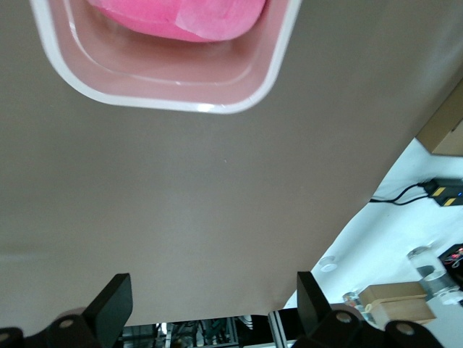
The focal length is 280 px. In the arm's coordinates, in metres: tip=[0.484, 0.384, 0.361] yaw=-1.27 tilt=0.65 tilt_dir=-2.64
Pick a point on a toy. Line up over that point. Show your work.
Toy: pixel (181, 18)
Spot straight below the gripper: (190, 90)
Gap right in the image ≈ -0.001 m
Gap up in the image ≈ 0.069 m
Image right, in the arm's axes = (cos(yaw), sin(yaw)) = (cos(-1.27), sin(-1.27)) = (0.296, -0.955)
Image up, in the arm's axes = (-sin(yaw), cos(yaw)) = (0.955, 0.296)
Move = gap right × image right + gap up × image up = -0.001 × (0.296, -0.955) + 0.069 × (0.955, 0.296) = (0.066, 0.021) m
New position = tip + move = (0.484, 0.384) + (0.066, 0.021) = (0.550, 0.405) m
Distance to move = √(0.066² + 0.021²) = 0.069 m
Lined up already (within 0.02 m)? 0.069 ≥ 0.02, so no
